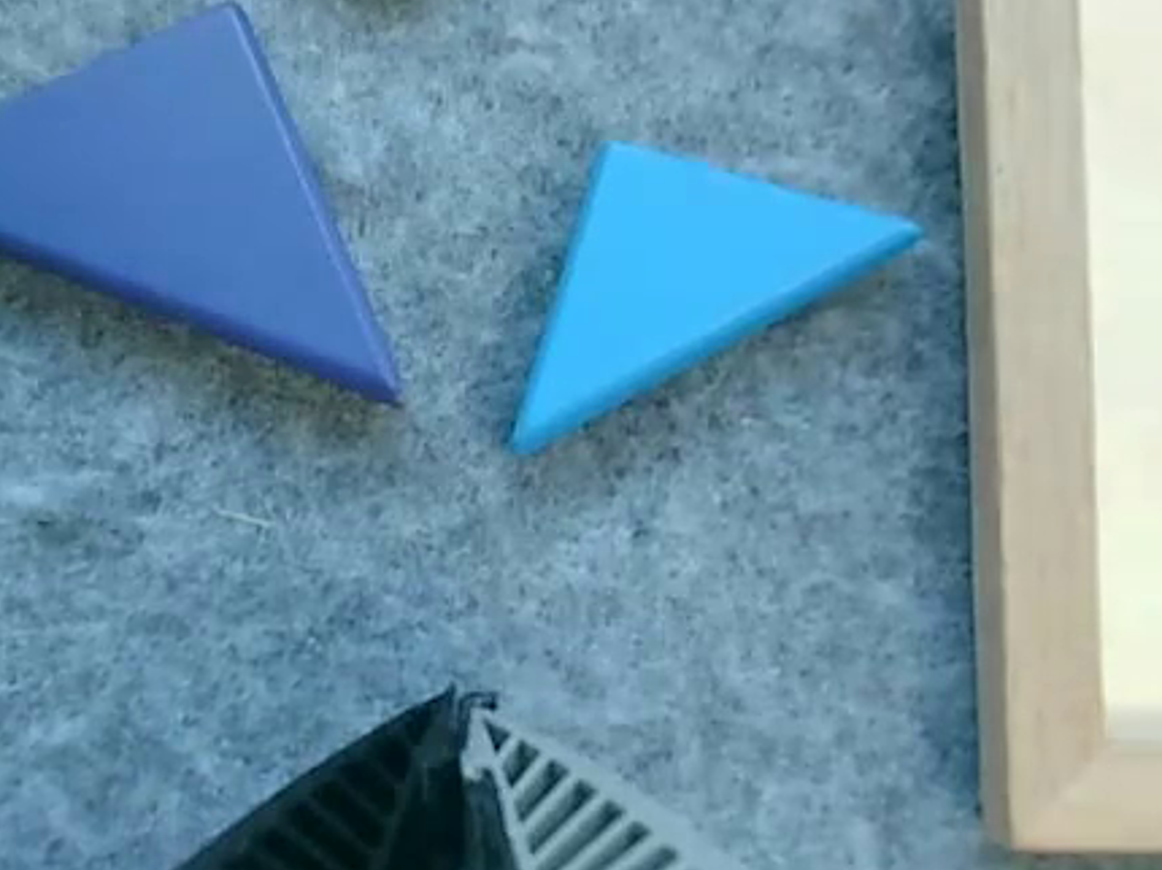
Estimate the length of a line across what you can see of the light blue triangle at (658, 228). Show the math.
Physical size ≈ 2.4 cm
Opposite edges: (613, 142), (719, 346)
Size in the image = √((719 − 613)² + (346 − 142)²) = 230 px
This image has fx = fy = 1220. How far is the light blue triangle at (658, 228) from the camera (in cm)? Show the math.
Depth = focal length × physical size / size in the image = 1220 × 2.4 / 230 = 12.7 cm
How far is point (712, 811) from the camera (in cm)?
13.0
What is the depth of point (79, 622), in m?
0.137
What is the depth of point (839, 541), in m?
0.132
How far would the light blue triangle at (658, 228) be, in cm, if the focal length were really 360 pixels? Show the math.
Depth = focal length × physical size / size in the image = 360 × 2.4 / 230 = 3.8 cm
